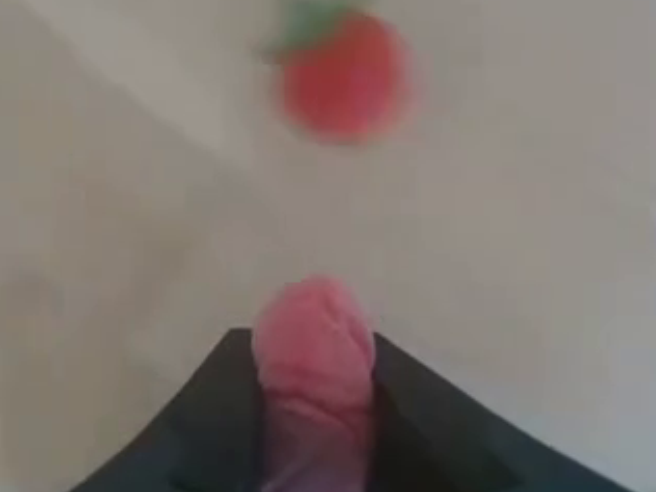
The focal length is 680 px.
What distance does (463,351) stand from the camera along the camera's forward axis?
15.2 centimetres

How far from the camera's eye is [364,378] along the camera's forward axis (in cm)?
9.1

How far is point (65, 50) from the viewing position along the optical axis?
0.481ft

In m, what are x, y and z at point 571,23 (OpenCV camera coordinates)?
(0.052, -0.048, 0.153)

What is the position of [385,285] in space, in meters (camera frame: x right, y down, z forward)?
(0.012, 0.009, 0.151)

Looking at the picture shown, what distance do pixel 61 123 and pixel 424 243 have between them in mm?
86

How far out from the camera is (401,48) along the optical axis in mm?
151

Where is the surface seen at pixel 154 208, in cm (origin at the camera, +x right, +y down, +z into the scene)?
(-3.9, -0.8, 14.8)

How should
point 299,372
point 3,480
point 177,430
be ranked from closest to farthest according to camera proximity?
point 177,430, point 299,372, point 3,480

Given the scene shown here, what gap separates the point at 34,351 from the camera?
5.75 inches

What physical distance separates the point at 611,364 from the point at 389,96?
7.6 cm

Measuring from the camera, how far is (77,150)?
14.7 cm

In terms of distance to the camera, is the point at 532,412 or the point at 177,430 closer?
the point at 177,430

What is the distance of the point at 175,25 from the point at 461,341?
0.09 metres

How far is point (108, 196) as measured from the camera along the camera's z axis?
147mm

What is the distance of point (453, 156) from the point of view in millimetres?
152

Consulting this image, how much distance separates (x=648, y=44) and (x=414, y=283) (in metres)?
0.07

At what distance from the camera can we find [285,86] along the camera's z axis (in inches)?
5.88

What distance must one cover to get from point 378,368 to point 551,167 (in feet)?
0.27

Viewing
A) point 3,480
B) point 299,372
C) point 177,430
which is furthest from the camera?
point 3,480

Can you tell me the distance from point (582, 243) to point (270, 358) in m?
0.09

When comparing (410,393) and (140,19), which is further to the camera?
(140,19)

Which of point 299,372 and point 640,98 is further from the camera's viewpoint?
point 640,98
